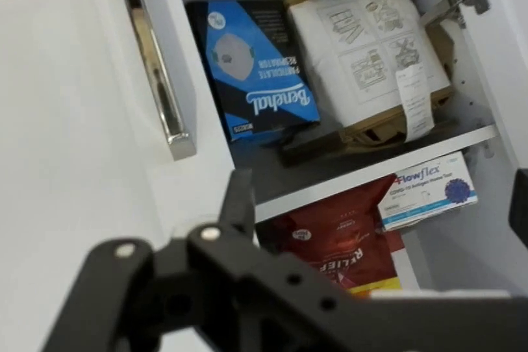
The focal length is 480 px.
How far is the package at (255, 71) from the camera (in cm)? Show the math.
Physical size ≈ 17.5 cm
Opposite edges: (233, 0), (276, 137)
Size in the image = √((276 - 233)² + (137 - 0)²) = 144 px
Depth = focal length · physical size / size in the image = 480 · 17.5 / 144 = 58.3 cm
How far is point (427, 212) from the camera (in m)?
0.59
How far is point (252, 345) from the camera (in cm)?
9.8
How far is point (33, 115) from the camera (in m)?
0.37
